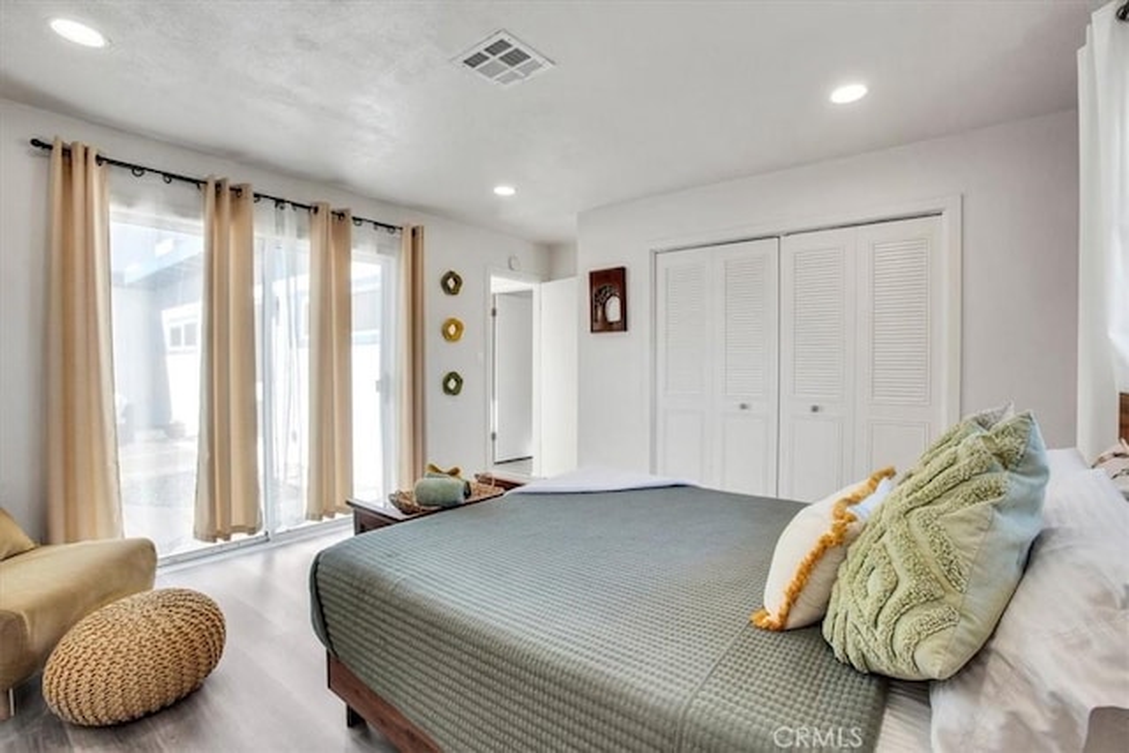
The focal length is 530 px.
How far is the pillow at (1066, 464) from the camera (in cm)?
148.2
